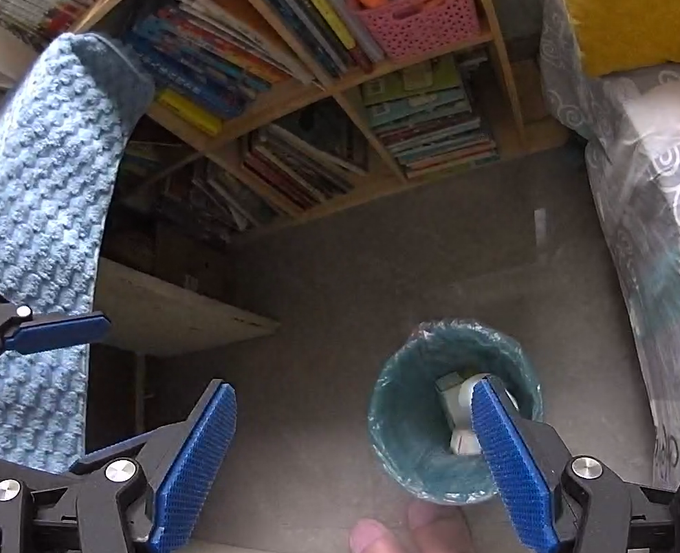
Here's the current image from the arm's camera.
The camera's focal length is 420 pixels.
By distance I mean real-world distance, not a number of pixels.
Between the point at (638, 104) and the point at (643, 154), the distance is 2.4 inches.
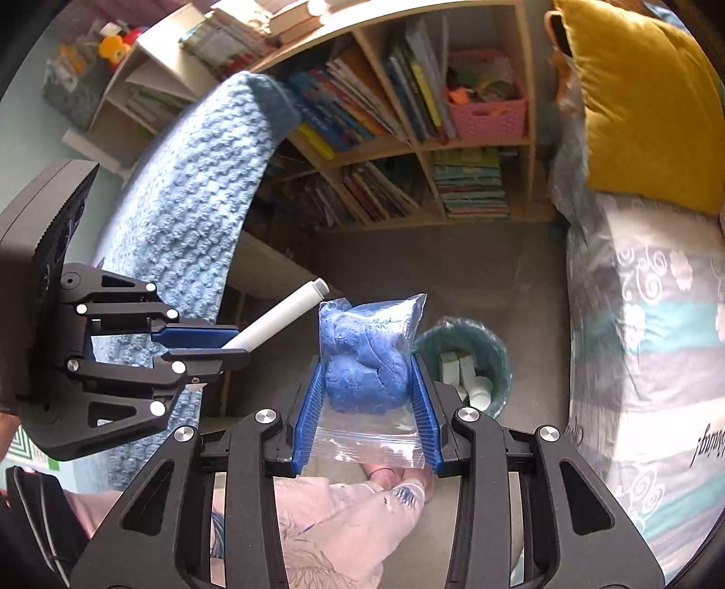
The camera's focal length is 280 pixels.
Between the point at (583, 238) and the point at (335, 273), the distance is 33.4 inches.
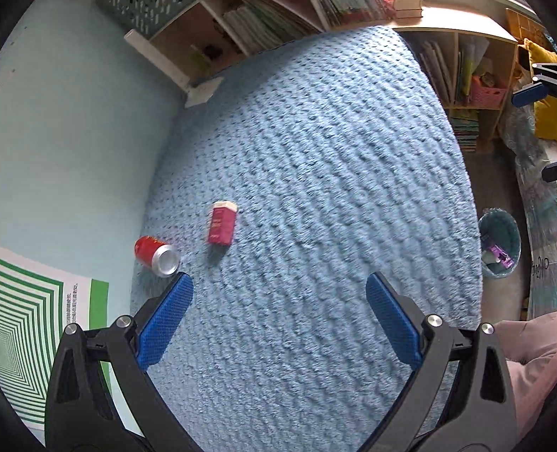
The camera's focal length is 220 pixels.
Between the point at (358, 117) and the point at (364, 228), the distance is 7.3 inches.
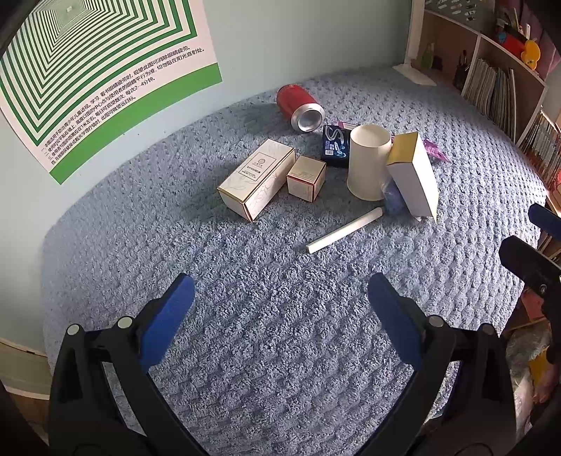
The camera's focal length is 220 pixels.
Between the point at (196, 98) and the point at (316, 157), the distance is 12.3 inches.
